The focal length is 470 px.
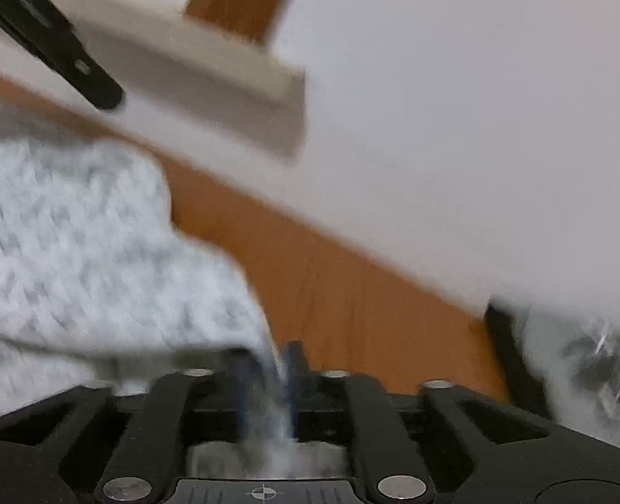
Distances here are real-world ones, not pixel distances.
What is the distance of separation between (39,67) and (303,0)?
0.834ft

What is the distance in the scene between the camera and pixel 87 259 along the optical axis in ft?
0.688

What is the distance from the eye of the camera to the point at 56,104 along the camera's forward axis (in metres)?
0.370

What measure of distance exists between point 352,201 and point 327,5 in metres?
0.164

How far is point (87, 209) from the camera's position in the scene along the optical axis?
0.803ft

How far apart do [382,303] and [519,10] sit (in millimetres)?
263

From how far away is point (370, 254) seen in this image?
40.9 cm

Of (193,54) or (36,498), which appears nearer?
(36,498)

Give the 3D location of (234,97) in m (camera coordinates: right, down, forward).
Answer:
(-0.061, -0.126, 0.362)

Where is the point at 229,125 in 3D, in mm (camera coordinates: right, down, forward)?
(-67, -106, 372)

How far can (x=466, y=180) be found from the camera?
0.375m

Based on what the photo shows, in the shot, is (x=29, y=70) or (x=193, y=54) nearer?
(x=193, y=54)

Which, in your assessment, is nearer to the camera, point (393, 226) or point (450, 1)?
point (450, 1)

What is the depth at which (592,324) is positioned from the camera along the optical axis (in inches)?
15.30

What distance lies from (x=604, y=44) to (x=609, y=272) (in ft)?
0.713

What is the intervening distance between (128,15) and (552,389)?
0.426 meters

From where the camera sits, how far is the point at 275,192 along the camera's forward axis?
393 mm

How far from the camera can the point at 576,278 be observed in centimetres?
40.1

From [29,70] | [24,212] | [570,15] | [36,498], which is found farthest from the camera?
[29,70]

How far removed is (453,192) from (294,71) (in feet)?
0.545

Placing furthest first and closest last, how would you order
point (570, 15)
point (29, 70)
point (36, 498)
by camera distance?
point (29, 70) > point (570, 15) > point (36, 498)

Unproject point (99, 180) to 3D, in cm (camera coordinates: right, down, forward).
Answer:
(-13.4, -4.6, 27.2)

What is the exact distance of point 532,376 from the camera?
1.063 ft
